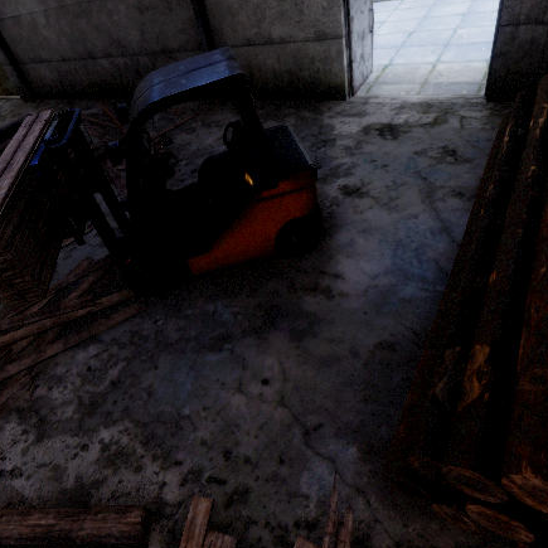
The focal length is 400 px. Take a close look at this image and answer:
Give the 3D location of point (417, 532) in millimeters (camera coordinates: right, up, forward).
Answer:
(990, -1821, 3122)

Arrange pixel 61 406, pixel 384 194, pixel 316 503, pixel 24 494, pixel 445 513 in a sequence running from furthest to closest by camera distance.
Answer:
pixel 384 194
pixel 61 406
pixel 24 494
pixel 316 503
pixel 445 513

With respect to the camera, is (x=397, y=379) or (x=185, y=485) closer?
(x=185, y=485)

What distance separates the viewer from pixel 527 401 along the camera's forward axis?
249cm

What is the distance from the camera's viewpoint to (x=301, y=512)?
10.8 ft

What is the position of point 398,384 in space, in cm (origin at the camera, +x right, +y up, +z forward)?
(110, -99, 389)

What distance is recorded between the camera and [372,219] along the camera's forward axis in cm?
549

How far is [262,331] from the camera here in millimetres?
4522

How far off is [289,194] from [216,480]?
2.91 meters

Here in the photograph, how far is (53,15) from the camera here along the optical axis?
9.77 metres

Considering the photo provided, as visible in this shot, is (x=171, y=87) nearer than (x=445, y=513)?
No

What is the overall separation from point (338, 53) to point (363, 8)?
1.03 metres

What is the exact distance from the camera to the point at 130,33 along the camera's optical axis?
359 inches

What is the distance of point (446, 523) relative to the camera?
3.14 meters

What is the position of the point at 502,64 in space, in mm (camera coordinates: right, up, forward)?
(3511, 3289, 6555)

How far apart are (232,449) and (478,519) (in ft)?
6.15

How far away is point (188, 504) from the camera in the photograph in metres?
3.43

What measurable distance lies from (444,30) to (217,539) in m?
11.3

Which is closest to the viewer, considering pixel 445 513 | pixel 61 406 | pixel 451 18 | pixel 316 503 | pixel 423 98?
pixel 445 513

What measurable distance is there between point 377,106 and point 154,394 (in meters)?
6.46

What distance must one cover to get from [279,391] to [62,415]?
7.68 ft

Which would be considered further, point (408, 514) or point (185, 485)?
point (185, 485)

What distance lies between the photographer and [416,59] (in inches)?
356
